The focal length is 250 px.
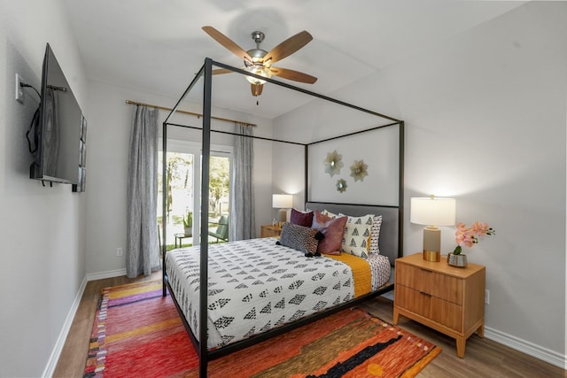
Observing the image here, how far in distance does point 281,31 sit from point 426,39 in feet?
4.89

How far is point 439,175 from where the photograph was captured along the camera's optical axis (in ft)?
8.56

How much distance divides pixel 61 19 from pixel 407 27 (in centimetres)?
303

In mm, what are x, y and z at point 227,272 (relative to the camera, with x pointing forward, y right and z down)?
(2209, -494, 731)

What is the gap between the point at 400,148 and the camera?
287 centimetres

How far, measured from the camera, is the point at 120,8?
2.17 metres

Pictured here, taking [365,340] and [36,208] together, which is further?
[365,340]

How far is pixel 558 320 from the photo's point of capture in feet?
6.24

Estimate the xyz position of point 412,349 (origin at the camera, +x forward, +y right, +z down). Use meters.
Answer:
(2.04, 1.05, 1.30)

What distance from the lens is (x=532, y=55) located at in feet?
6.75

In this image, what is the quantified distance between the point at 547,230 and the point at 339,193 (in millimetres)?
2156

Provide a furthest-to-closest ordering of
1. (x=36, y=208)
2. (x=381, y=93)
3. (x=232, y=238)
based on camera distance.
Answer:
(x=232, y=238) > (x=381, y=93) > (x=36, y=208)

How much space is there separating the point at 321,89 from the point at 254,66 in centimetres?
169

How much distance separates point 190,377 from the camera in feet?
5.76

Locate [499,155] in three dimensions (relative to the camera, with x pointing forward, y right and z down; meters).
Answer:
(2.22, 1.91, -0.30)

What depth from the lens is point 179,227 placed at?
4305 millimetres

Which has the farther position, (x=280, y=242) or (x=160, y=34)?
(x=280, y=242)

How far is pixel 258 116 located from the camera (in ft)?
16.9

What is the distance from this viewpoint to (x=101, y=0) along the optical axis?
2074 mm

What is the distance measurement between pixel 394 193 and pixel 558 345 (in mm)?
1759

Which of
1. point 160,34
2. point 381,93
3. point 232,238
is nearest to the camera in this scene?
point 160,34

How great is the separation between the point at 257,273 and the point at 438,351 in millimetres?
1586

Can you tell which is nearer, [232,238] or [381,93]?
[381,93]
